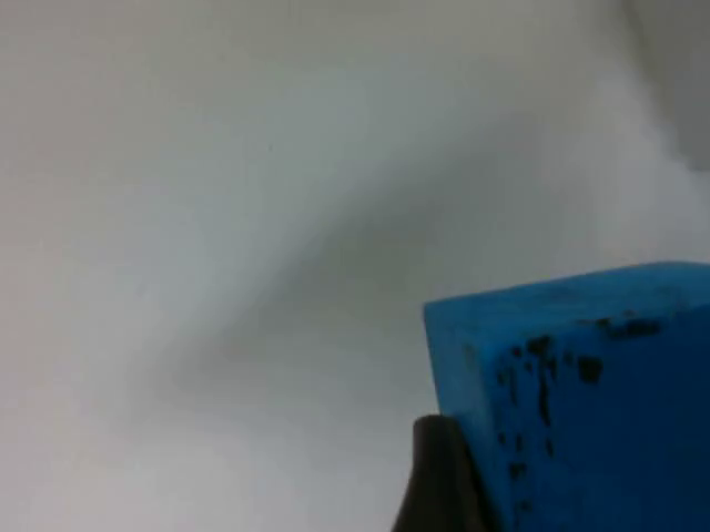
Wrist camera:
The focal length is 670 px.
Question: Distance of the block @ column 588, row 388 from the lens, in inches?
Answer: 3.3 in.

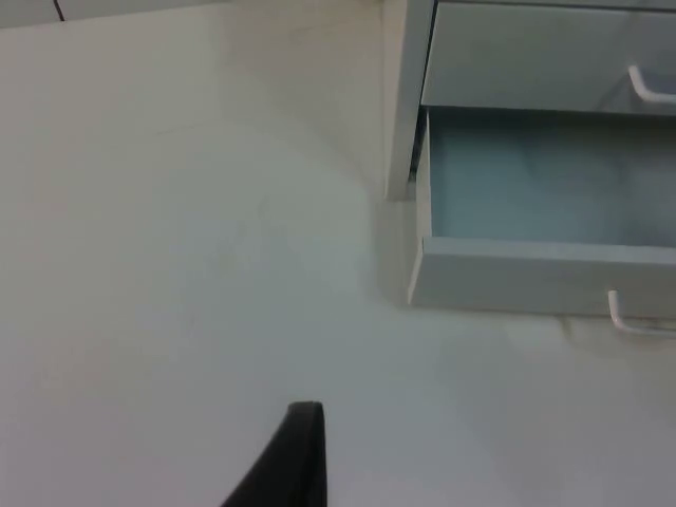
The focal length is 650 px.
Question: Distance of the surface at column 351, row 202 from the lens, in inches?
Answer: 19.8 in.

